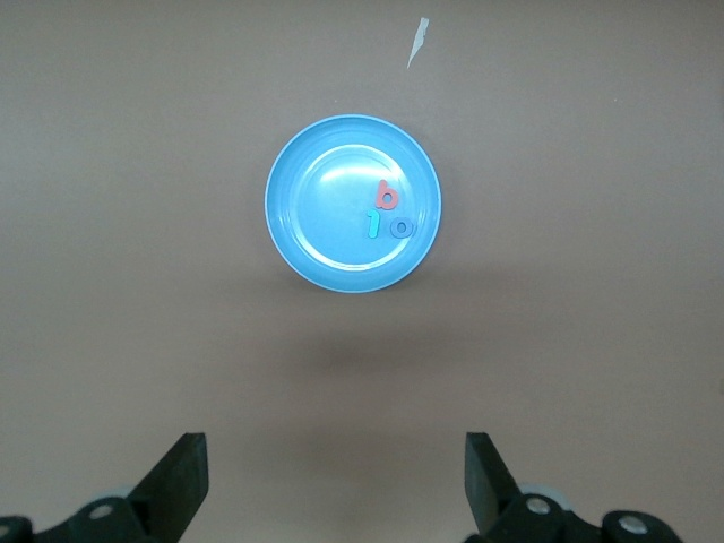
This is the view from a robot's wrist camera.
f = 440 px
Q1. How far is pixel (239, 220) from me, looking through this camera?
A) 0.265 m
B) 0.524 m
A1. B

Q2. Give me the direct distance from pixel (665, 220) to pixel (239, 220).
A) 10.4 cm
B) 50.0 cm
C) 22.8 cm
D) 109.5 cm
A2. B

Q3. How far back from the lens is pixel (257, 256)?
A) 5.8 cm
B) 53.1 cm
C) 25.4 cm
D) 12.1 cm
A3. B

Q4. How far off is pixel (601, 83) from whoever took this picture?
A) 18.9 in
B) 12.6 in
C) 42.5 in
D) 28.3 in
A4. A

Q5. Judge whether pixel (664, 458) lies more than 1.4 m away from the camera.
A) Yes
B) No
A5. B

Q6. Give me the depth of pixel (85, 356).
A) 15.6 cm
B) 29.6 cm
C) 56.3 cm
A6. C

